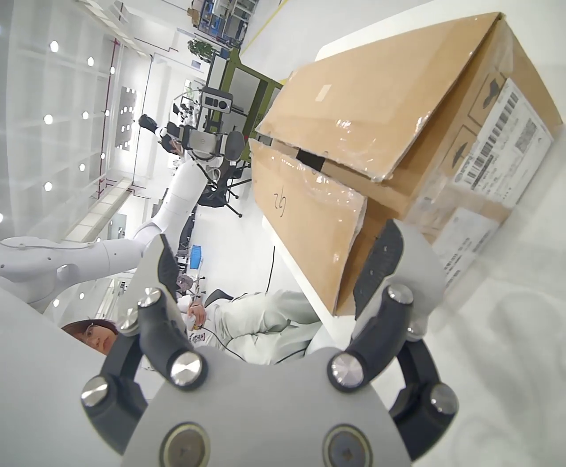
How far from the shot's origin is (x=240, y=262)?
2650 millimetres

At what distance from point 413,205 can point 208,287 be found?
391.5cm

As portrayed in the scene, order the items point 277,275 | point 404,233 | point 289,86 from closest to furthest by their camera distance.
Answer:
1. point 404,233
2. point 289,86
3. point 277,275

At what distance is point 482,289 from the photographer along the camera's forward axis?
20.8 centimetres

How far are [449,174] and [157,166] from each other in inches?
275.24

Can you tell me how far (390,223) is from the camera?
96 millimetres

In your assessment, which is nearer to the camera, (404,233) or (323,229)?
(404,233)

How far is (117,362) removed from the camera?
2.63 inches

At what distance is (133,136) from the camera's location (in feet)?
18.981

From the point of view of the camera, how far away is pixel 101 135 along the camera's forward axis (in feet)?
18.241

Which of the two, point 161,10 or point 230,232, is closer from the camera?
point 230,232

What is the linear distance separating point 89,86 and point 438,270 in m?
7.337

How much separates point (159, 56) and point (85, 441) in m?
7.511

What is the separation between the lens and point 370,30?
411 millimetres

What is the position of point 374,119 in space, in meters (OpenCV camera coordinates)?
(0.076, -0.080, 0.155)

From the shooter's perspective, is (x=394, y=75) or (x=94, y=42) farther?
(x=94, y=42)

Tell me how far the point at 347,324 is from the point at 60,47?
6.573 m

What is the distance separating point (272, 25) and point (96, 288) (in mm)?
6739

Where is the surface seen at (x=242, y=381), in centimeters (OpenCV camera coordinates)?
(-0.9, 4.1, 5.4)

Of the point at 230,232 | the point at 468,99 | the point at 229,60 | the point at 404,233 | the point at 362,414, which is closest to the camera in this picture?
the point at 362,414

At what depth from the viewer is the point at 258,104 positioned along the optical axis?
5.460ft

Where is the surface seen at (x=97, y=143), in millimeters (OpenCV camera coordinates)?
(-4764, -2223, 5484)

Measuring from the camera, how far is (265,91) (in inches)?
63.17
